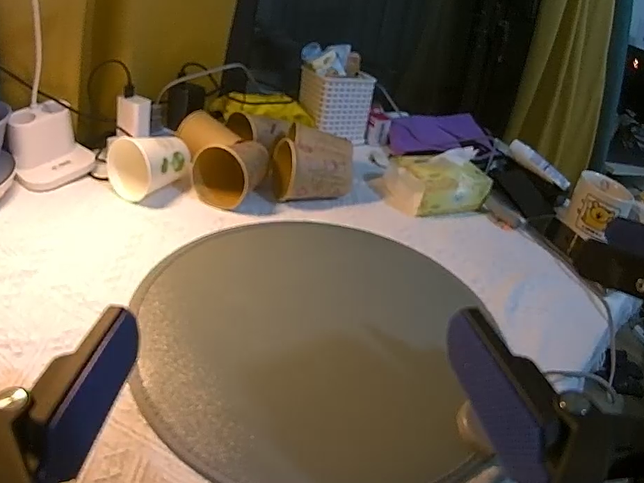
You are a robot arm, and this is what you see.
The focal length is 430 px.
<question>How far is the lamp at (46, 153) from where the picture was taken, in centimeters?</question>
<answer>46.8 cm</answer>
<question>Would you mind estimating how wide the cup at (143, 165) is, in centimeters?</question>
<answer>6.3 cm</answer>
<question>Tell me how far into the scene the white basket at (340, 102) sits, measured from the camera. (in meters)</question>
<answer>0.665 m</answer>
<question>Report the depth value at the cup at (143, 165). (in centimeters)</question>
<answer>45.2 cm</answer>
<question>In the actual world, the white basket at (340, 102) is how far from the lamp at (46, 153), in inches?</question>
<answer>17.4 in</answer>
